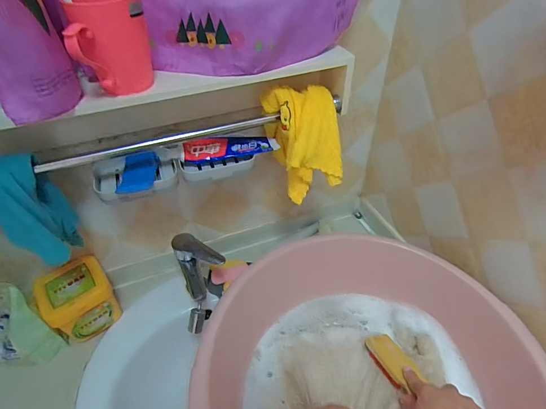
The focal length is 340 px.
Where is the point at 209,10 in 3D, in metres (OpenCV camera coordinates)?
(-0.079, -0.243, 0.428)

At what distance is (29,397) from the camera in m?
0.64

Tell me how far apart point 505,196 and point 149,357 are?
0.68 m

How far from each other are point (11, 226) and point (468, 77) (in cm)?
69.0

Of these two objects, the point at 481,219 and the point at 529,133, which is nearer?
the point at 529,133

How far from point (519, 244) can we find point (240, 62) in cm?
48.3

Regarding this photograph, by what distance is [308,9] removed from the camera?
1.474ft

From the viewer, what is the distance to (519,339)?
1.588ft

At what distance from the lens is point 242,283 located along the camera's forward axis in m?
0.56

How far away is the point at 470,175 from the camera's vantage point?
561 millimetres

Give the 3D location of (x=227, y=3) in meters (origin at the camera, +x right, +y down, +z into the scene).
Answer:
(-0.055, -0.246, 0.418)

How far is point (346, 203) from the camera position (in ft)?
2.95

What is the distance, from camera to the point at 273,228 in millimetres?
839

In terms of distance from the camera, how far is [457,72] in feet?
1.74

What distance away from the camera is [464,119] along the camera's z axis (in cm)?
54.1

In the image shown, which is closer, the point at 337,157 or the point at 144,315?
the point at 337,157

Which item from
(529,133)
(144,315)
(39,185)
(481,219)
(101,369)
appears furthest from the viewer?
(144,315)

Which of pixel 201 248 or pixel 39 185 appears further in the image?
pixel 201 248

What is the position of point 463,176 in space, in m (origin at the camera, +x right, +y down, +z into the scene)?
(0.320, -0.048, 0.574)

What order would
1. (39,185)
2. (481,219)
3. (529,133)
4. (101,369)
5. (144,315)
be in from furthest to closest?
(144,315) > (101,369) > (481,219) > (39,185) > (529,133)

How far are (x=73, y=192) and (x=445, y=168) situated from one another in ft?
2.17

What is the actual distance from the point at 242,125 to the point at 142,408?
535mm

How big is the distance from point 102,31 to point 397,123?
539 mm
